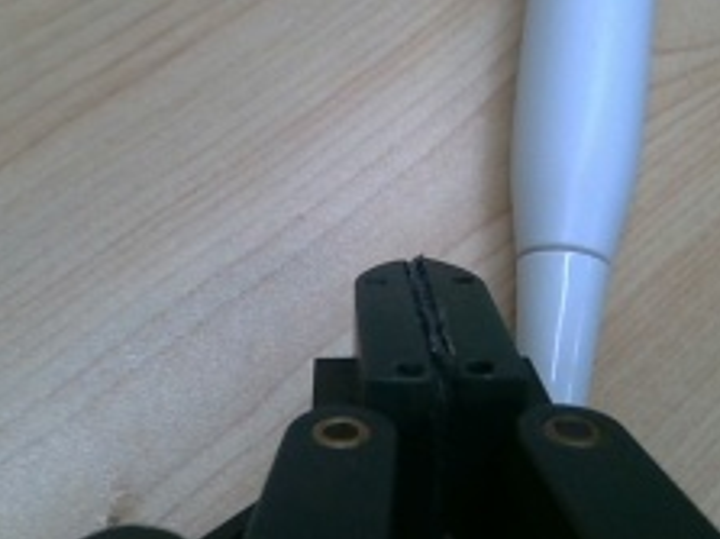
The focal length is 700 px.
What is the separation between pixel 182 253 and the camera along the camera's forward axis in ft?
0.433

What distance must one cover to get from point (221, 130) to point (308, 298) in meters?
0.039

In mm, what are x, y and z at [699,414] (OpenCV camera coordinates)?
(65, 28, 135)

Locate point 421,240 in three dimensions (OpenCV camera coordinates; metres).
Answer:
(0.012, -0.006, 0.138)

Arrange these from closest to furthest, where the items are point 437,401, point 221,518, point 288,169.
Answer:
point 437,401
point 221,518
point 288,169

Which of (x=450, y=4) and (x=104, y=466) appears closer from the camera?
(x=104, y=466)

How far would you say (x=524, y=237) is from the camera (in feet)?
0.440

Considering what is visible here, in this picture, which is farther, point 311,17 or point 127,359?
point 311,17

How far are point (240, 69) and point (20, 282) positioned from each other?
6.0 cm

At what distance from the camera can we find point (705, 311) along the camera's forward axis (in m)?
0.141

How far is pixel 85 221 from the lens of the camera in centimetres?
13.2

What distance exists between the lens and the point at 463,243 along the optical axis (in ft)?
0.457

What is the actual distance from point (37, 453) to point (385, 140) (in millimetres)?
88

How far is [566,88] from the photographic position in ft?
0.448

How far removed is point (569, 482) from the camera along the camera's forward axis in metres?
0.064

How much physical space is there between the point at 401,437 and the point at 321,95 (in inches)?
3.42

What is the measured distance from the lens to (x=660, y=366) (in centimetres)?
13.7

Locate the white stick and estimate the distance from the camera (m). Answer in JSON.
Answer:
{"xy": [582, 104], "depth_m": 0.135}
